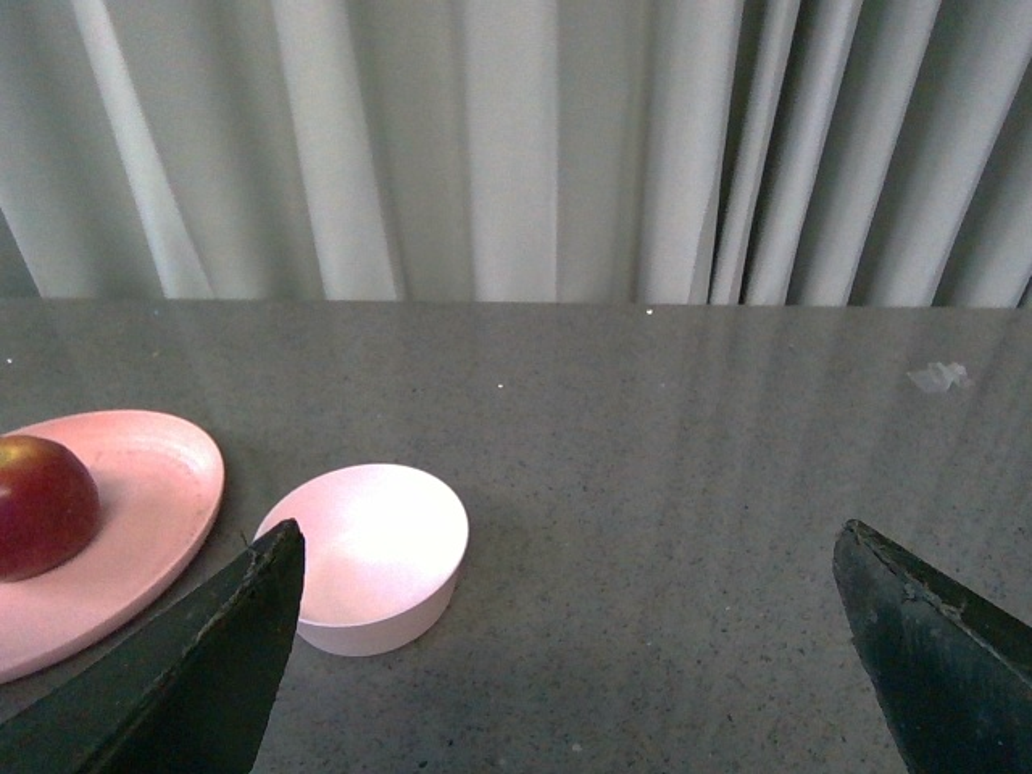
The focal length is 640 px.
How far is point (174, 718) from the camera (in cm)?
6.8
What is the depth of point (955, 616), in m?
0.076
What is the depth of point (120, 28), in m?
0.566
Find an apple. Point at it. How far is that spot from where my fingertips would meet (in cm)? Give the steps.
Where the fingertips would meet: pixel (566, 539), depth ≈ 10.0 cm
Apple: pixel (49, 491), depth ≈ 37.8 cm
Forward = object depth - fingertip depth = 37.8 - 10.0 = 27.8 cm
Right of the fingertips ≈ -28.5 cm
Down from the fingertips ≈ 3.5 cm
Total distance = √(forward² + right² + down²) = √(27.8² + (-28.5)² + 3.5²) = 40.0 cm
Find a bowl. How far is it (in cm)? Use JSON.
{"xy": [384, 528], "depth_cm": 41.8}
